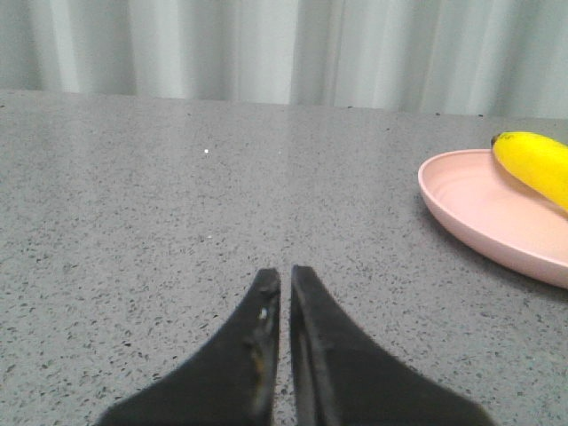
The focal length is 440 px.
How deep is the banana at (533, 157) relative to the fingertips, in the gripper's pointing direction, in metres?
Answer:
0.241 m
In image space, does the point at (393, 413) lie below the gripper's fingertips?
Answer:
yes
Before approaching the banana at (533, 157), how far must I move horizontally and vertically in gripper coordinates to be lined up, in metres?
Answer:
0.203 m to the right; 0.024 m down
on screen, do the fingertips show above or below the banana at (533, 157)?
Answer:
below
